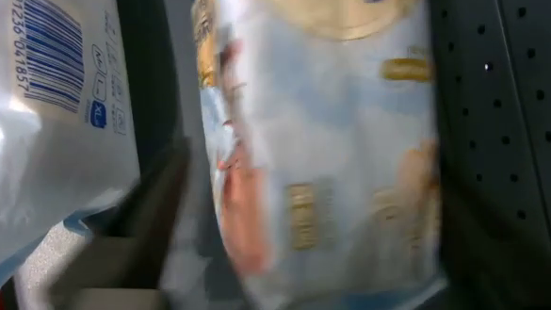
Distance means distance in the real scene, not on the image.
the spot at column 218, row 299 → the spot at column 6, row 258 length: 12 cm
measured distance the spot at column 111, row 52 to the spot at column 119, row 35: 2 cm
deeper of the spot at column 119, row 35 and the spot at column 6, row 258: the spot at column 119, row 35
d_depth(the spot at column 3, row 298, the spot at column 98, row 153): 4 cm
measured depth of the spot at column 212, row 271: 18 cm
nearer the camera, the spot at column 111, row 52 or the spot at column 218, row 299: the spot at column 111, row 52
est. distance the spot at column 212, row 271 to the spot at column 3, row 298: 10 cm
